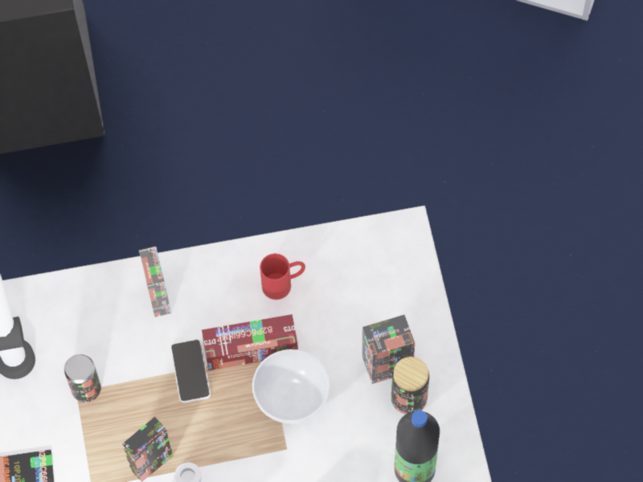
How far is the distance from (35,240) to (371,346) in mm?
1589

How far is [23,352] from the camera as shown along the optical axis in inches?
160.82

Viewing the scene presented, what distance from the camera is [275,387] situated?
4.093 metres

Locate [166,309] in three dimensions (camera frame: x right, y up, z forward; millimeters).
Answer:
(-340, -151, 4156)

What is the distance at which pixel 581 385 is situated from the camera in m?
5.041

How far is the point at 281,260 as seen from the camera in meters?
4.147

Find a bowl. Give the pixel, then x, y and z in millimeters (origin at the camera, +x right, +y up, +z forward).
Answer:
[291,386], at (-65, -316, 4096)

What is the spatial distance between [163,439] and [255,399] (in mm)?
225

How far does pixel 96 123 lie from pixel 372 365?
1623mm

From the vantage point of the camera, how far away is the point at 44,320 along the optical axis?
164.49 inches

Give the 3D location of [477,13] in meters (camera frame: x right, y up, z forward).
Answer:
(0.457, 0.670, 5.556)

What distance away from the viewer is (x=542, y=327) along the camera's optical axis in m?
5.116

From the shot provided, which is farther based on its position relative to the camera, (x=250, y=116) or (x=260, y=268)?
(x=250, y=116)

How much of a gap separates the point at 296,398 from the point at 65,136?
1567 mm

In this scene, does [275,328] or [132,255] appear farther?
[132,255]

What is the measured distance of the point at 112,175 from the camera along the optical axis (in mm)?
5338

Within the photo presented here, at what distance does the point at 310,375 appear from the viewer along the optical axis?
4091 millimetres

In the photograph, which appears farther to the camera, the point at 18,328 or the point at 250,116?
the point at 250,116
